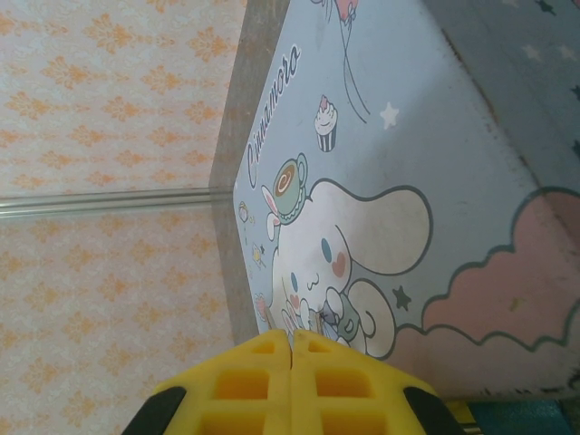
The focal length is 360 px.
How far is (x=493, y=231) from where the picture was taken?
0.061 m

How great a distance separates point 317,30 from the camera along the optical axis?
10.3cm

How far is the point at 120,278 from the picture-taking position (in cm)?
74.1

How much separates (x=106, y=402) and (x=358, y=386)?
74.3cm

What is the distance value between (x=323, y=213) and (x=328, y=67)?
0.043 meters

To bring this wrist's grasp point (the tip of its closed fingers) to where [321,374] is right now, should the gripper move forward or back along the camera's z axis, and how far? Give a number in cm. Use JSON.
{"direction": "back", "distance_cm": 2.3}

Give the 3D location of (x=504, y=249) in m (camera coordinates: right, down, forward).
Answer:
(0.036, 0.006, 0.059)

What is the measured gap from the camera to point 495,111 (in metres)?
0.060

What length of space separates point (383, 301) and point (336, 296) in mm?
24

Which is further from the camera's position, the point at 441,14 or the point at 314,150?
the point at 314,150

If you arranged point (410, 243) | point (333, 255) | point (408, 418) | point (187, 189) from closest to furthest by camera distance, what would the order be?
1. point (408, 418)
2. point (410, 243)
3. point (333, 255)
4. point (187, 189)

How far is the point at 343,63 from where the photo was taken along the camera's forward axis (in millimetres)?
93

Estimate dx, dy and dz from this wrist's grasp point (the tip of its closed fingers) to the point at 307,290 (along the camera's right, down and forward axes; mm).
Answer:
(5, -8, 36)

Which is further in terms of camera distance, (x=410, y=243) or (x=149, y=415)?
(x=410, y=243)

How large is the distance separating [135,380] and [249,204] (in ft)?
2.150

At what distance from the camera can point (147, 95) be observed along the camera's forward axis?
54.8 centimetres

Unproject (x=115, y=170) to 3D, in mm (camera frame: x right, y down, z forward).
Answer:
(-361, -89, 714)

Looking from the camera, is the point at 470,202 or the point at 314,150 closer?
the point at 470,202

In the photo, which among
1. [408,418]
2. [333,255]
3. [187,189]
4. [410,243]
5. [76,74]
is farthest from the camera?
[187,189]

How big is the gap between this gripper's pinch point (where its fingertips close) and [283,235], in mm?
57

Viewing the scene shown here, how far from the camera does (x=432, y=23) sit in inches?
2.66

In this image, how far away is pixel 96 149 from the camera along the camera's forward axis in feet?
2.098

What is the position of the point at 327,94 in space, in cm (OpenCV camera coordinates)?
(1.0, -3.5, 10.2)

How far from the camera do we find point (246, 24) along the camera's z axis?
43.3cm

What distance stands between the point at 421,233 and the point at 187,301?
756mm

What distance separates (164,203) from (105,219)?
130mm

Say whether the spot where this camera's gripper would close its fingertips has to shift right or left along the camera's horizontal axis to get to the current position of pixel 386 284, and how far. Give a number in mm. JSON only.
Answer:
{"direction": "right", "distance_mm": 23}
